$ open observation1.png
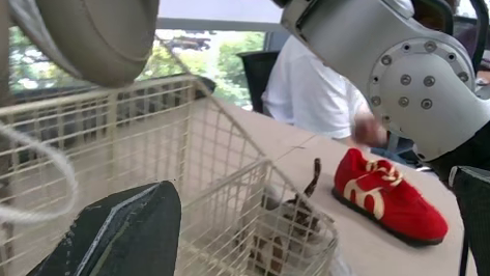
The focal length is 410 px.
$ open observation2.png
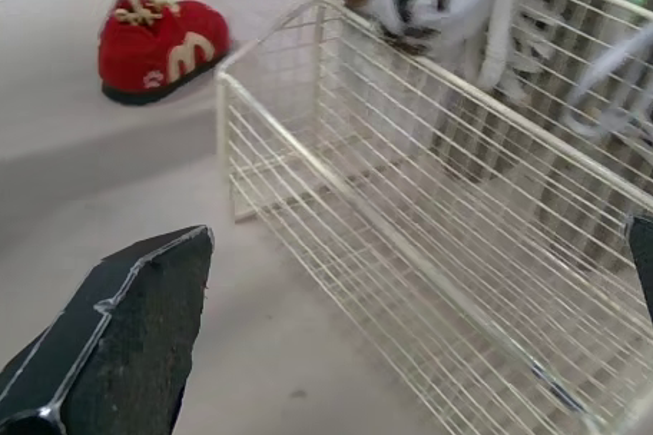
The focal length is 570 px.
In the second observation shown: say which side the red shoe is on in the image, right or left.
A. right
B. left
B.

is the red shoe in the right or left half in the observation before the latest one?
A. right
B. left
A.

